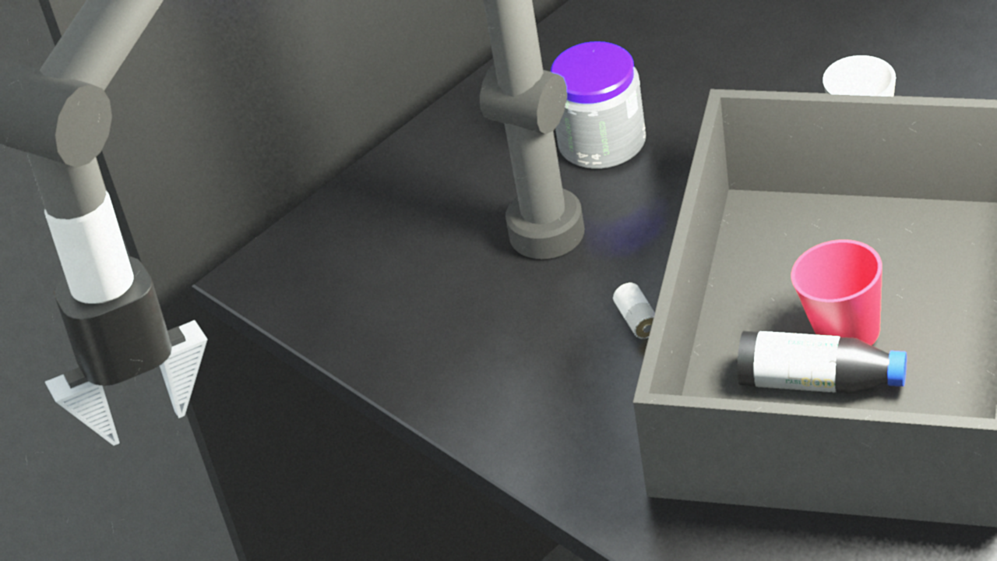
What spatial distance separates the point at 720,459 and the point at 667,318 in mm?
130

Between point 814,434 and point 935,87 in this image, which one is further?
point 935,87

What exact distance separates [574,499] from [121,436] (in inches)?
59.95

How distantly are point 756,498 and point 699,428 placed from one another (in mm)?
93

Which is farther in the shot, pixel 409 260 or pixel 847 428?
pixel 409 260

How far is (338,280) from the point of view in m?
2.109

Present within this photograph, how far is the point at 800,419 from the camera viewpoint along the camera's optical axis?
1.746 meters

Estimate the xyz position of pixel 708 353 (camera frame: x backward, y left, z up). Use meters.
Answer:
(-1.966, -0.190, -0.066)

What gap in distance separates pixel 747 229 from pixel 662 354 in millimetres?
286

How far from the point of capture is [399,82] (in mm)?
2337

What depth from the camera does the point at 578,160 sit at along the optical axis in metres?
2.166

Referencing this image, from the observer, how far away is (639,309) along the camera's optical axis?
1986 millimetres

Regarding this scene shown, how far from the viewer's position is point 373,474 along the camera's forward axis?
2.606 m

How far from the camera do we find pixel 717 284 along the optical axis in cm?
202.8

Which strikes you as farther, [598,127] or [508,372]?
[598,127]

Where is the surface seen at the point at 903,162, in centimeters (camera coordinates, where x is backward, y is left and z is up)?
(-204.4, -38.1, 11.1)

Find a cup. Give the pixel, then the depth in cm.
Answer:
[840, 289], 195.1 cm

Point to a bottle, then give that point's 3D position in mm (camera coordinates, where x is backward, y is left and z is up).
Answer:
(815, 363), at (-1882, -275, -72)

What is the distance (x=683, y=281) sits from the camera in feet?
6.257
